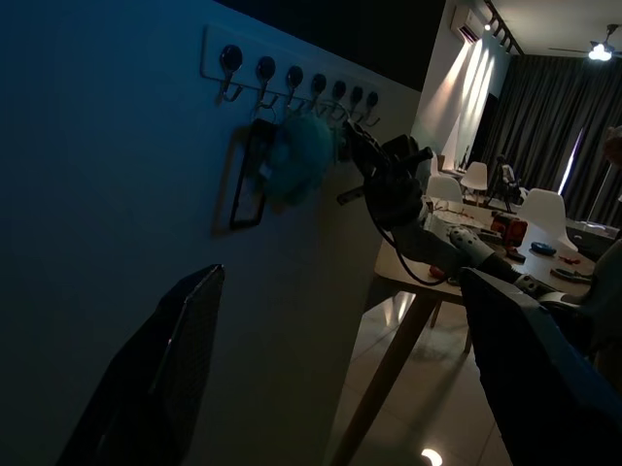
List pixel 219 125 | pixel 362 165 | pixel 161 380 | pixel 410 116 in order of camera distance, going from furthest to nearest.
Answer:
pixel 410 116
pixel 362 165
pixel 219 125
pixel 161 380

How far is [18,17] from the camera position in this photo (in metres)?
0.220

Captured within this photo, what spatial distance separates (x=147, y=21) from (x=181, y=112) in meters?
0.069

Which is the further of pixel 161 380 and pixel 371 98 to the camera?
pixel 371 98

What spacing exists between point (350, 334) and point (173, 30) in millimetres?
617

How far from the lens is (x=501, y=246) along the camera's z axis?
117.1cm

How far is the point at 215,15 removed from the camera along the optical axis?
316 millimetres

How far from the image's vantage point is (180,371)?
7.3cm

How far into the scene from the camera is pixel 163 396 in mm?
65

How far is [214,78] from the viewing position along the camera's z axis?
333 mm

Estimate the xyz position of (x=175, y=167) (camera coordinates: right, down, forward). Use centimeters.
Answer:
(-11.8, -5.7, 33.4)

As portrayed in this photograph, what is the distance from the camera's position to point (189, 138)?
13.18 inches

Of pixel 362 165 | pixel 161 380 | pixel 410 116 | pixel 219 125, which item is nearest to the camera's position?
pixel 161 380

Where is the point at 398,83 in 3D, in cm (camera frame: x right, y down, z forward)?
(13.3, -23.4, 60.0)

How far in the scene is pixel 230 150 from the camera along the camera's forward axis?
377 millimetres

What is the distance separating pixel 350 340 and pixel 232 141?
523mm

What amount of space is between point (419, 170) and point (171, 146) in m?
0.317

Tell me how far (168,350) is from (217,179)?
322 mm

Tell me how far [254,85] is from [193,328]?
0.334 meters

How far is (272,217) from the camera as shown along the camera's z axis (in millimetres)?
457

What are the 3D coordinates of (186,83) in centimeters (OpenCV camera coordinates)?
(-10.3, -12.3, 31.5)

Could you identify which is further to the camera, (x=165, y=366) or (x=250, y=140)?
(x=250, y=140)
